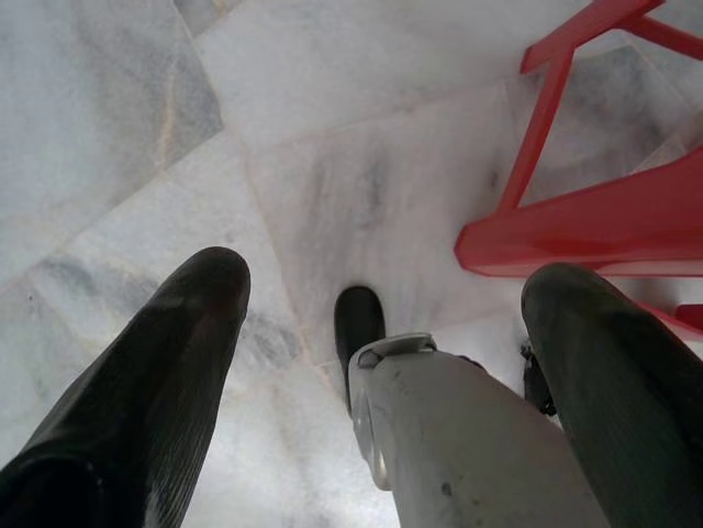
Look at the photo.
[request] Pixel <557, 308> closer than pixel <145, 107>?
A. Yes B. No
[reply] A
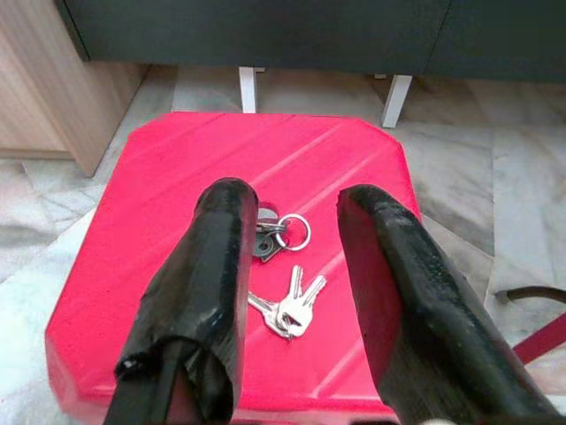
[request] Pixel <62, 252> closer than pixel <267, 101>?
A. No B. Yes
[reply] B
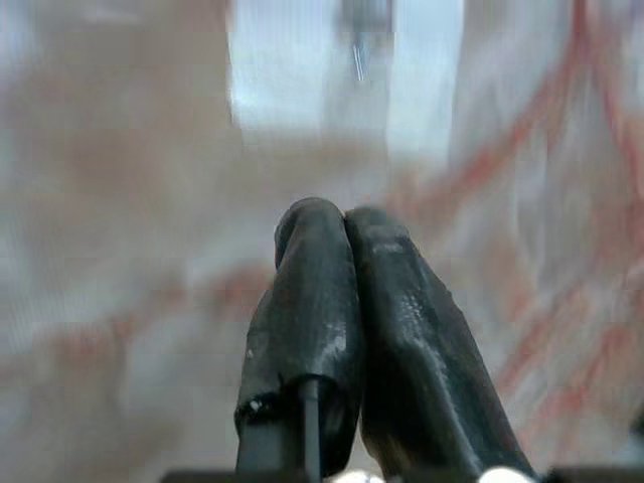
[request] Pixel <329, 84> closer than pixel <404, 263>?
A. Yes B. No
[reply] B
